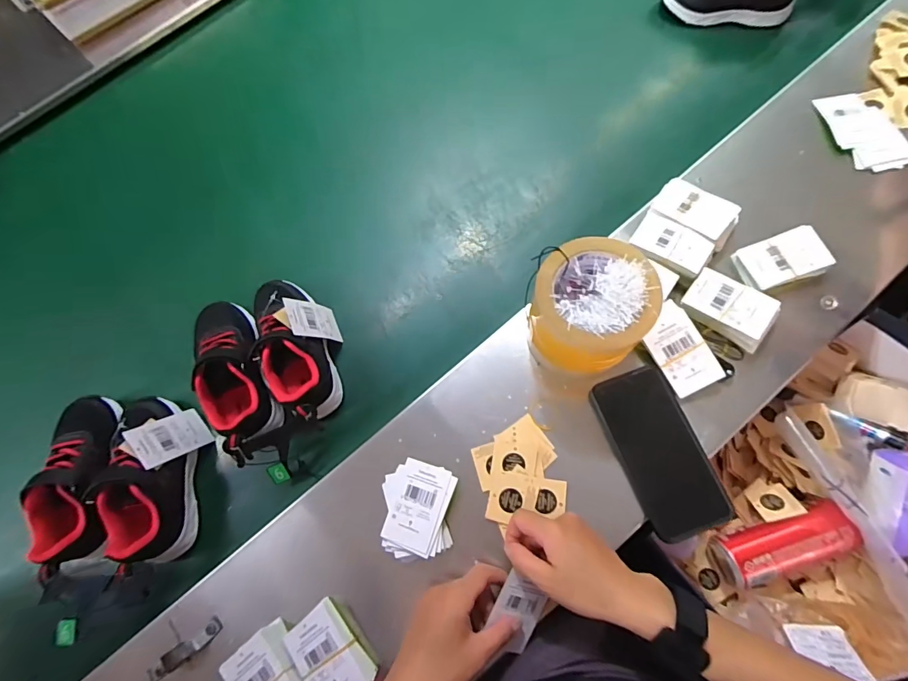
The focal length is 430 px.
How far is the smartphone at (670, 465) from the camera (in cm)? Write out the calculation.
Opposite edges: (621, 374), (701, 533)
Real span across the view ≈ 17.4 cm
Span in pixels = √((701 - 621)² + (533 - 374)²) = 178 px
Distance from the camera = focal length · real span / span in pixels = 430 · 17.4 / 178 = 42.0 cm
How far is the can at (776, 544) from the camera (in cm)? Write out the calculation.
Opposite edges: (719, 568), (851, 521)
Real span across the view ≈ 15.6 cm
Span in pixels = √((851 - 719)² + (568 - 521)²) = 140 px
Distance from the camera = focal length · real span / span in pixels = 430 · 15.6 / 140 = 47.9 cm
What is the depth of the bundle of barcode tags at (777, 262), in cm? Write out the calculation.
Opposite edges: (739, 277), (825, 244)
Real span across the view ≈ 9.9 cm
Span in pixels = √((825 - 739)² + (277 - 244)²) = 92 px
Distance from the camera = focal length · real span / span in pixels = 430 · 9.9 / 92 = 46.3 cm
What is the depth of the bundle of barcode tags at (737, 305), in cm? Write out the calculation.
Opposite edges: (692, 282), (769, 331)
Real span across the view ≈ 9.5 cm
Span in pixels = √((769 - 692)² + (331 - 282)²) = 91 px
Distance from the camera = focal length · real span / span in pixels = 430 · 9.5 / 91 = 44.9 cm
